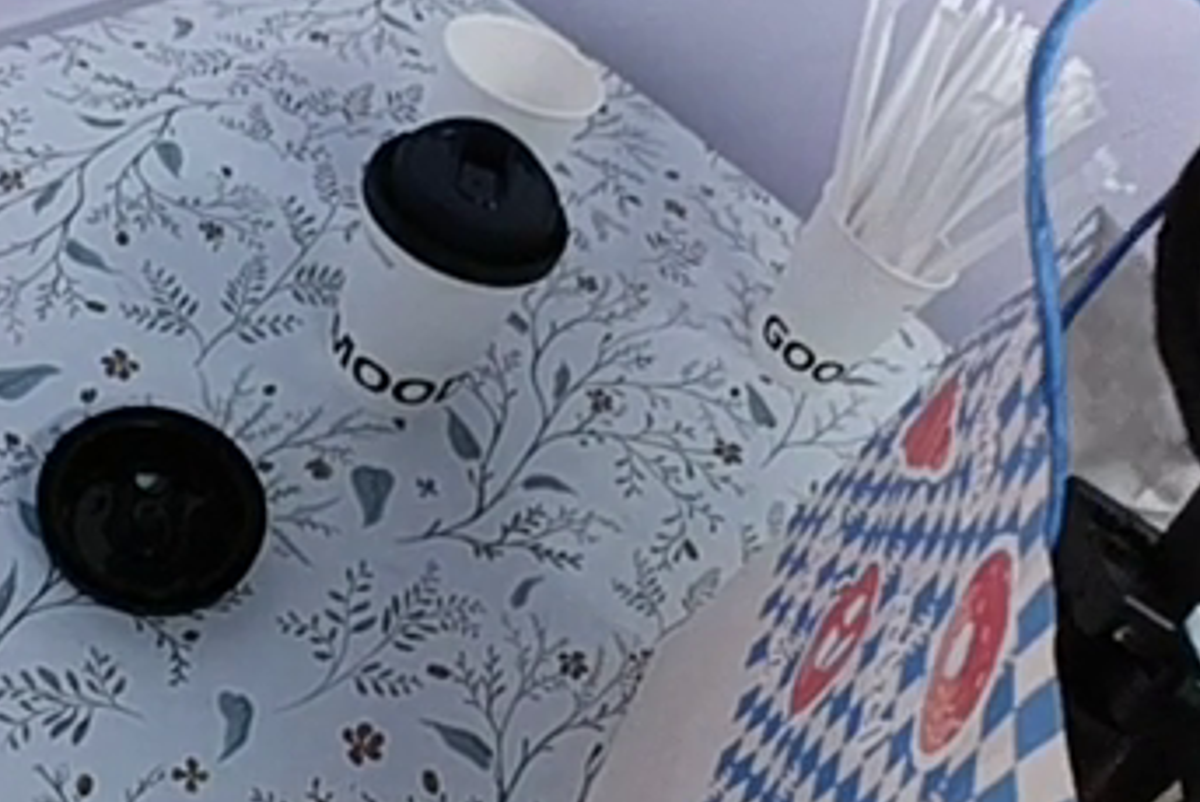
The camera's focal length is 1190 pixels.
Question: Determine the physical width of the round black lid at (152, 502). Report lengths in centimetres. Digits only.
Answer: 8.7

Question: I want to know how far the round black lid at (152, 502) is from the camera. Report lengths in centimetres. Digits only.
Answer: 46.4

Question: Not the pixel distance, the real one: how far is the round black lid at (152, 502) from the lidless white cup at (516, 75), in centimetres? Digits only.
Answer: 29.9

